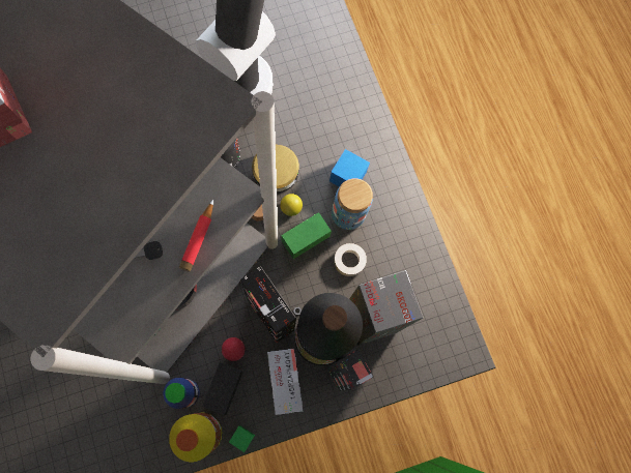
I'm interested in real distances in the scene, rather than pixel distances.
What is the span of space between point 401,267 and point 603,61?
1.420 meters

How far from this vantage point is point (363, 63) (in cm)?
121.8

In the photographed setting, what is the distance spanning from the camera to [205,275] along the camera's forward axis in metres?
1.086

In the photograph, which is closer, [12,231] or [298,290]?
[12,231]

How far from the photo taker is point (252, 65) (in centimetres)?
107.3

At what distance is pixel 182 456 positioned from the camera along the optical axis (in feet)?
2.954

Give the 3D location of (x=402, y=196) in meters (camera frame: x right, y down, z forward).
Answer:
(0.158, -0.074, 1.154)

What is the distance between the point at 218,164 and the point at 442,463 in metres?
1.167

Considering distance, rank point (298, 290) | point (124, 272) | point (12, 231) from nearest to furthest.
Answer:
1. point (12, 231)
2. point (124, 272)
3. point (298, 290)

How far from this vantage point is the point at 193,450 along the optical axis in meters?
0.886

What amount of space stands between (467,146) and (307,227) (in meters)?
1.087

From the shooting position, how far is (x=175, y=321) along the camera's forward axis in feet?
3.489

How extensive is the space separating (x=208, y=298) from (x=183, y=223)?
0.913ft

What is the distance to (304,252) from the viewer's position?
1.112 metres

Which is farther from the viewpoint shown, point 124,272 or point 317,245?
point 317,245

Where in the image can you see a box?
(385, 306)

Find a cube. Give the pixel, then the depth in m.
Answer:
[241,438], 1.004 m

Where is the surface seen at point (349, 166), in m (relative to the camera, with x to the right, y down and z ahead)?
(0.060, -0.125, 1.110)

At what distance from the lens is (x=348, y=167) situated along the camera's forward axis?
110.9 centimetres
